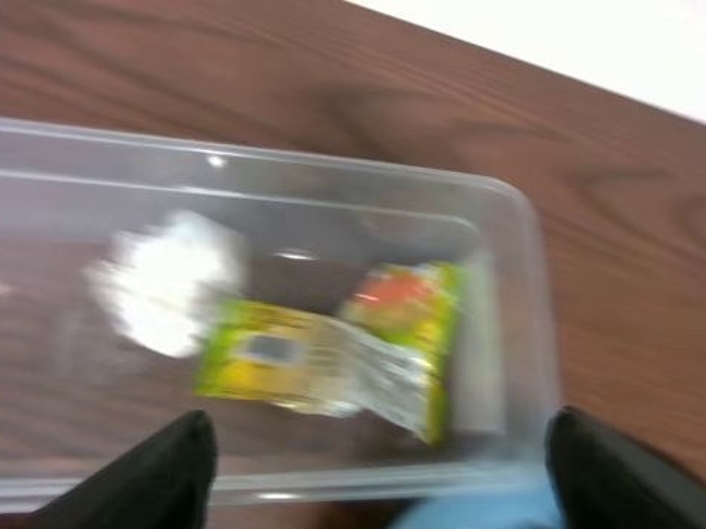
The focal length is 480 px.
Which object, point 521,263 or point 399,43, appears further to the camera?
point 399,43

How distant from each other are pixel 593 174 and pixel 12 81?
1.296 ft

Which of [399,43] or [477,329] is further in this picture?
[399,43]

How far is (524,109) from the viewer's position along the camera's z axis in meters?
0.364

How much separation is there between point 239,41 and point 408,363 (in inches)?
9.75

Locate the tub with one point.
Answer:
(349, 162)

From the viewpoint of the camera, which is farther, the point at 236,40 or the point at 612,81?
the point at 612,81

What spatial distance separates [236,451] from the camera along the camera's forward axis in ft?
0.819

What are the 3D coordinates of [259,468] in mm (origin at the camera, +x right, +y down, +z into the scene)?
(-48, 105, 250)

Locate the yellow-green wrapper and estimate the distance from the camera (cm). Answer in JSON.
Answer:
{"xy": [336, 346], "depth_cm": 25.5}

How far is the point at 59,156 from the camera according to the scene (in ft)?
0.717

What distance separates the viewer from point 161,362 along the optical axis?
256mm

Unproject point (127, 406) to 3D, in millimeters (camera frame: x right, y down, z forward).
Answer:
(-113, 71, 246)

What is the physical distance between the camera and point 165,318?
0.829ft

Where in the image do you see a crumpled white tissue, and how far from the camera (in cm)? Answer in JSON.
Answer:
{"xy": [168, 279], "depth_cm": 25.6}

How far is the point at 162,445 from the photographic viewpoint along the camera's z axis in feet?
0.263

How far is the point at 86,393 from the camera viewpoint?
0.804ft

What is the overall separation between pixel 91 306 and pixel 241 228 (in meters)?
0.088

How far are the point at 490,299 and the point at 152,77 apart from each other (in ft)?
0.833

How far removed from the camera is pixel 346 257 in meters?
0.284
